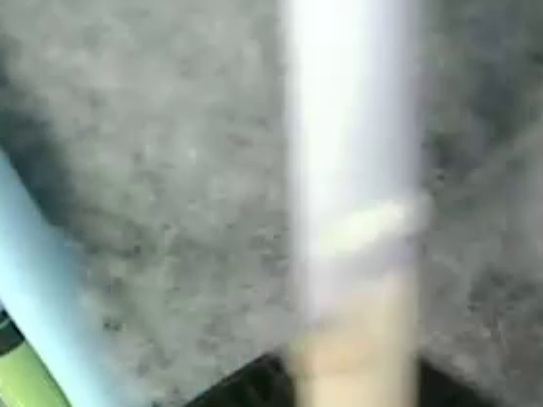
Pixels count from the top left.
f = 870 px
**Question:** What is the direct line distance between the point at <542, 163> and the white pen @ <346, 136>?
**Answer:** It's about 0.029 m.

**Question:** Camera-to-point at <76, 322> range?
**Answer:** I'd say 0.135 m.

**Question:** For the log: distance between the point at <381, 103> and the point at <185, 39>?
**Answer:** Close to 0.031 m.

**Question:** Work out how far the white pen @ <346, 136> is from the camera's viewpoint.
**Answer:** It's about 0.097 m away.

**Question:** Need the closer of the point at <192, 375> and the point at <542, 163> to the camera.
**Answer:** Closer: the point at <542, 163>

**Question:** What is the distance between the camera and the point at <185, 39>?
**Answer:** Around 0.114 m.

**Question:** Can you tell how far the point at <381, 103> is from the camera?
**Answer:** 0.096 m from the camera.

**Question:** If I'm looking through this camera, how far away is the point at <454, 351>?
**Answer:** It's roughly 0.130 m from the lens.

